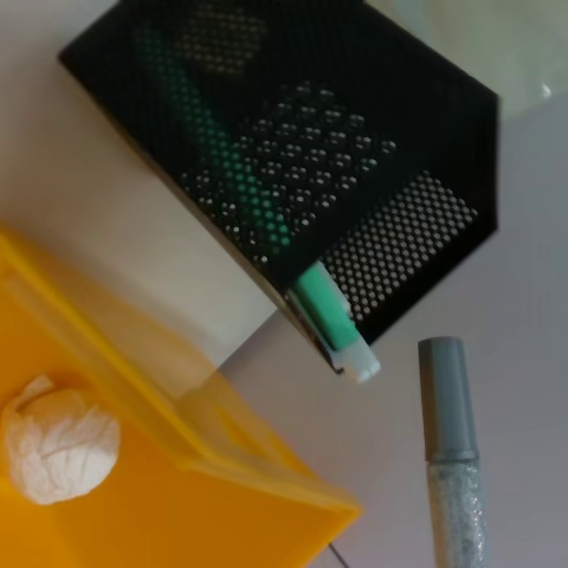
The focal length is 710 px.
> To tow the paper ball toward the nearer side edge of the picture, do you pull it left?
yes
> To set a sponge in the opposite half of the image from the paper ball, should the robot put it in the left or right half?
right
